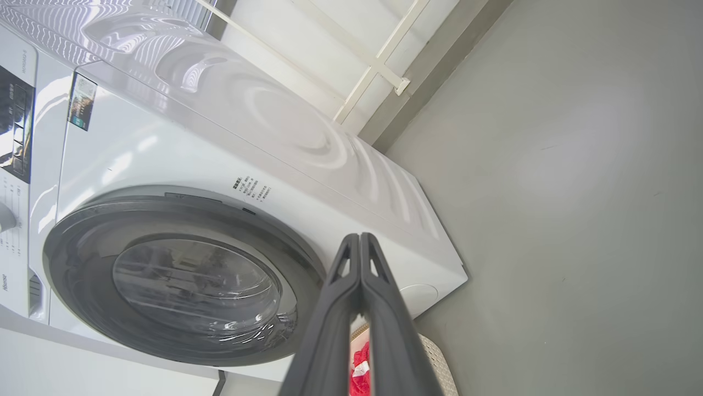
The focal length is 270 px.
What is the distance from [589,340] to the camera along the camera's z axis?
1.148ft

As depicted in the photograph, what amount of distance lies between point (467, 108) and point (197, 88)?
0.740 metres

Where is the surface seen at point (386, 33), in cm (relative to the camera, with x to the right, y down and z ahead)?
(15.7, -65.9, 108.3)

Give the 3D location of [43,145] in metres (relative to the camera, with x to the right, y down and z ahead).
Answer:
(-0.390, -0.064, 0.328)

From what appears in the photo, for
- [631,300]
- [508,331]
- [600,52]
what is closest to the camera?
[631,300]

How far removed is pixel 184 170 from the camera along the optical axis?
0.356m

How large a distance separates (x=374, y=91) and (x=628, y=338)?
109.3 cm

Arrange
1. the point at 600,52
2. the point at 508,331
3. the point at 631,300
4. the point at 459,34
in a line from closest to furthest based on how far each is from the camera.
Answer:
the point at 631,300 < the point at 508,331 < the point at 600,52 < the point at 459,34

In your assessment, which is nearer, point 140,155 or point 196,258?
point 140,155

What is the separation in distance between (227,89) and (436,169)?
1.983ft

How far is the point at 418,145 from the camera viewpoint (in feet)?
3.198

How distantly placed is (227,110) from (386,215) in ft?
1.079

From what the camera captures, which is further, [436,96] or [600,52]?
[436,96]

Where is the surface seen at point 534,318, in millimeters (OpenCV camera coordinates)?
(300, 197, 421)

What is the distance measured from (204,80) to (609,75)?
0.747m

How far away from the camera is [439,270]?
508 mm

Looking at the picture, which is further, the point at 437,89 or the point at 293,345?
the point at 437,89

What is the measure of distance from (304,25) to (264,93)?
2.072ft

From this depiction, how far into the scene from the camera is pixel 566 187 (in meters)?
0.471

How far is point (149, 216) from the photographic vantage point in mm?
354

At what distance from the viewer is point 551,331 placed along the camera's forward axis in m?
0.392

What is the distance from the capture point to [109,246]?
15.46 inches

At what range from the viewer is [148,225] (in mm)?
371
